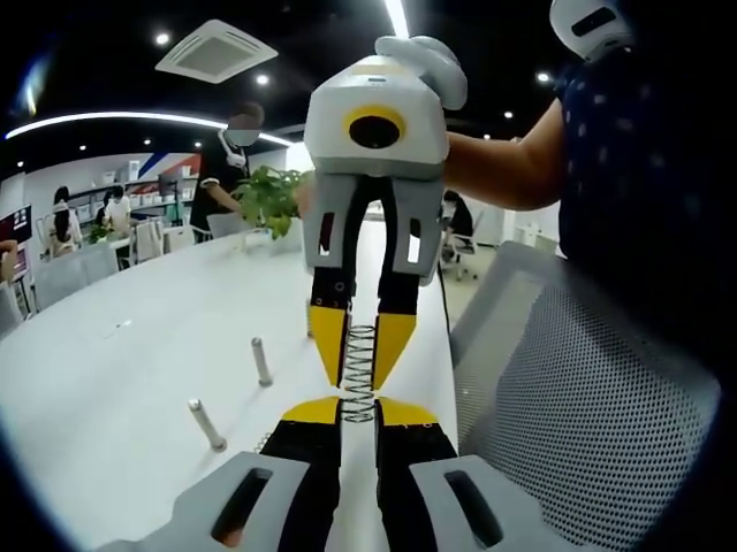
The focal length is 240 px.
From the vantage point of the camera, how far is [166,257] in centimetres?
83.6

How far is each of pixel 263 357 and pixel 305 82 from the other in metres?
4.179

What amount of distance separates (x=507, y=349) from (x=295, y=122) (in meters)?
5.115

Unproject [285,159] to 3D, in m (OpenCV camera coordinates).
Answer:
(-1.818, -2.912, 4.901)

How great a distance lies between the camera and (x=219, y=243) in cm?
109.1

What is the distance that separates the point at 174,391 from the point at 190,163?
16.337 ft

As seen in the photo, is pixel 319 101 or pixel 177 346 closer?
pixel 319 101

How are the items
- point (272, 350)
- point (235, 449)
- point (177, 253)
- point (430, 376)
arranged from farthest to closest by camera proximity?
point (177, 253) > point (272, 350) > point (430, 376) > point (235, 449)

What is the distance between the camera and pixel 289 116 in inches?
144.30

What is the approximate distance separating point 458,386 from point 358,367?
20.7 centimetres

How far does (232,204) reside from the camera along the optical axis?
3.977ft

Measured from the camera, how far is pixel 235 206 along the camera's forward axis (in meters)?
1.225

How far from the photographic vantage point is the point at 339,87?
0.080 metres

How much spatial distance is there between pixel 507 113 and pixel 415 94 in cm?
498.1

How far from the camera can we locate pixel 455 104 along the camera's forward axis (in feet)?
0.327

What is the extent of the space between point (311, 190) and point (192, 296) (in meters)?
0.490

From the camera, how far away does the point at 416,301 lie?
5.20 inches

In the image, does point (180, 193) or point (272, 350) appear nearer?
point (272, 350)

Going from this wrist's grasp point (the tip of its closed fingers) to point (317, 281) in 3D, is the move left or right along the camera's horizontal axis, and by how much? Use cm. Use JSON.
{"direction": "left", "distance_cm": 2.9}

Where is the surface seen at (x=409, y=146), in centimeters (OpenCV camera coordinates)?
(2.3, -7.0, 10.7)

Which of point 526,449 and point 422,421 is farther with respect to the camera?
point 526,449

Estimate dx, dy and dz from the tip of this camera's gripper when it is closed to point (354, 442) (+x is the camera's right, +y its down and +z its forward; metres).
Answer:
(-0.012, 0.078, 0.065)

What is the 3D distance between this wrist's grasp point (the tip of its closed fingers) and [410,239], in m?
0.091

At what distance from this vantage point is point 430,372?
0.274 metres

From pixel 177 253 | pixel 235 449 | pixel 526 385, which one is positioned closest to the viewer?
pixel 235 449

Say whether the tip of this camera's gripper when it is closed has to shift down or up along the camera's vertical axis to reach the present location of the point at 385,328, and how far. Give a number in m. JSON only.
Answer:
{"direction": "up", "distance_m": 0.035}

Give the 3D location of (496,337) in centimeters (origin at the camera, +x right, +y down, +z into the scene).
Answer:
(16.7, 6.6, 26.9)
